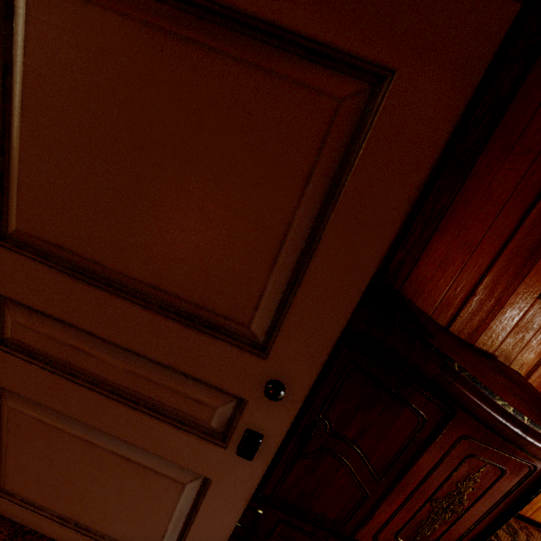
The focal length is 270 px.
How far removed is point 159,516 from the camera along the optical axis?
1.00m

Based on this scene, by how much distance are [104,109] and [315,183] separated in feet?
1.62

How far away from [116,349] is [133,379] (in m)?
0.10

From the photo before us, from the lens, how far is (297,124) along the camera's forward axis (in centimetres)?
55

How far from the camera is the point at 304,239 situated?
63 centimetres

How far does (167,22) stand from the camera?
1.76 feet

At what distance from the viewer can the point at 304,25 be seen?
0.50 m

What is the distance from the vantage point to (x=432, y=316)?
1326 millimetres

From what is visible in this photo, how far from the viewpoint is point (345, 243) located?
60 cm

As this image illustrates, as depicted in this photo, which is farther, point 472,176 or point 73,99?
point 472,176

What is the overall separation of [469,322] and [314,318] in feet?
3.52

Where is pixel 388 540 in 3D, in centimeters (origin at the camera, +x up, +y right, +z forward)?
(-110, 48, 110)

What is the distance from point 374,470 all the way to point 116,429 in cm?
92

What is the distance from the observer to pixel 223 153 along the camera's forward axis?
0.59 metres

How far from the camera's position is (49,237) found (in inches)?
28.2

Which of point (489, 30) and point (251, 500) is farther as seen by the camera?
point (251, 500)

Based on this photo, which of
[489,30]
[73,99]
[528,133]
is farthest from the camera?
[528,133]

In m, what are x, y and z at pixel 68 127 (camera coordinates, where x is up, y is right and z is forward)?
(0.33, -0.47, 0.62)

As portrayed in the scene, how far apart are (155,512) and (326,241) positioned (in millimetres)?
1166

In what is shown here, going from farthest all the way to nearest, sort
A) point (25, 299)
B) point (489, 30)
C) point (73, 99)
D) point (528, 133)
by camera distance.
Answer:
1. point (528, 133)
2. point (25, 299)
3. point (73, 99)
4. point (489, 30)

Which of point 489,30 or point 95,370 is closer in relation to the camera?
point 489,30

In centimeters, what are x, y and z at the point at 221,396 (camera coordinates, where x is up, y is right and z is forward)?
(-37, -14, 81)

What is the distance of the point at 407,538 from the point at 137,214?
1.55 meters
